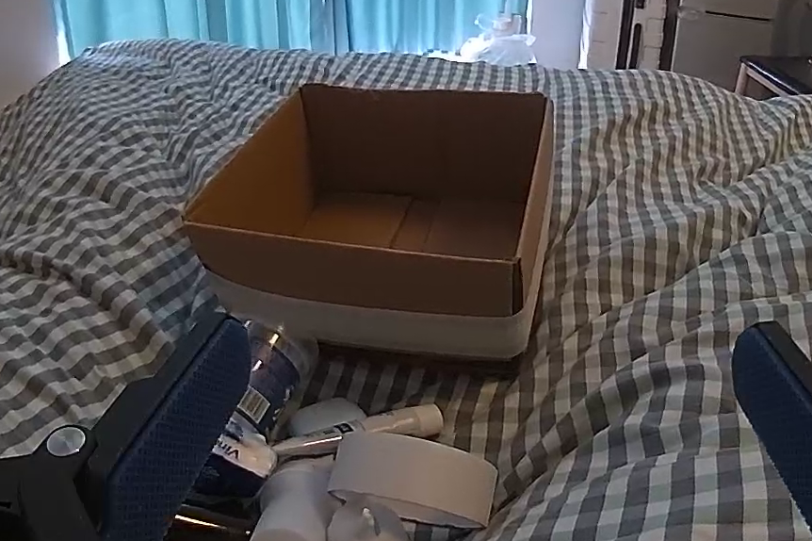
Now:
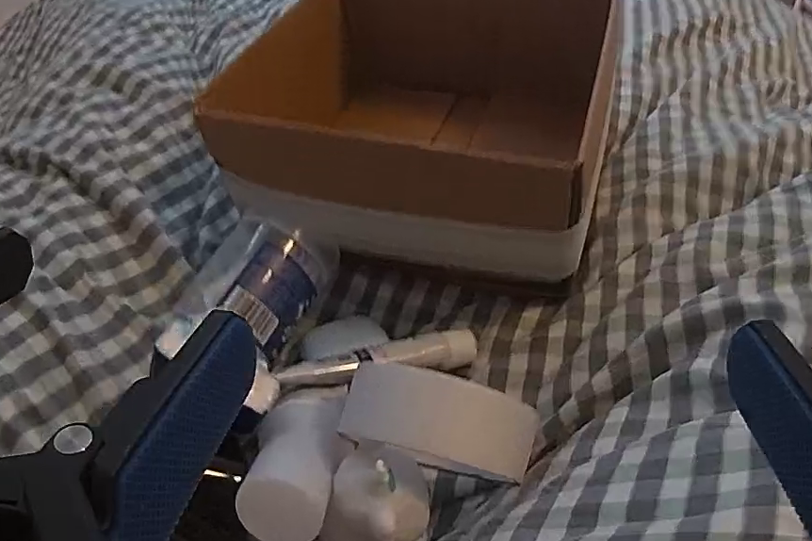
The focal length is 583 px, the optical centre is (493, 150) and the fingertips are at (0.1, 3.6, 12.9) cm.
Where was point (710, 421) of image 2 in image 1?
[640, 464]
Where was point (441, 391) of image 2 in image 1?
[415, 451]
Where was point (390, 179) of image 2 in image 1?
[358, 279]
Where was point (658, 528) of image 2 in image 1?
out of view
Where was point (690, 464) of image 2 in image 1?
[623, 497]
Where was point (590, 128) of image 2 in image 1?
[527, 227]
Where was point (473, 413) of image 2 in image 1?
[443, 468]
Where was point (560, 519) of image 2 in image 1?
out of view
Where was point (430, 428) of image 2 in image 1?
[408, 483]
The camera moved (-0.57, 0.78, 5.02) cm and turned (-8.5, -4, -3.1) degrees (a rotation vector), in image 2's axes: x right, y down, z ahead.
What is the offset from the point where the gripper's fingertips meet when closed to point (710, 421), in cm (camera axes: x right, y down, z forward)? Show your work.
In image 1: (640, 464)
Lens distortion: too large to triangulate
Depth by eye ≈ 18.2 cm
Right of the camera ≈ 7.8 cm
Down from the camera ≈ 9.7 cm
Offset = (right, down, depth) − fingertips = (7.8, 9.7, 18.2) − (0.1, 3.6, 12.9) = (7.7, 6.1, 5.3) cm
Between the fingers? no
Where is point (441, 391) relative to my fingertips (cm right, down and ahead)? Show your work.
In image 1: (415, 451)
Lens distortion: too large to triangulate
Depth by eye ≈ 20.9 cm
Right of the camera ≈ -2.0 cm
Down from the camera ≈ 9.2 cm
Offset = (right, down, depth) − fingertips = (-2.0, 9.2, 20.9) − (0.1, 3.6, 12.9) = (-2.1, 5.6, 8.0) cm
Between the fingers? no
